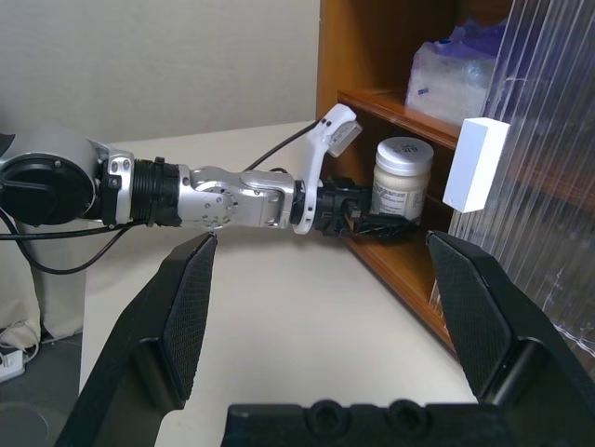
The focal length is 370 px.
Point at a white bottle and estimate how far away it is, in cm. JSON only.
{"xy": [403, 157], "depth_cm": 34.1}
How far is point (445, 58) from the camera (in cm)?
27.7
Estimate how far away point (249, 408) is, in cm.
6.0
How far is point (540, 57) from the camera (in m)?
0.190
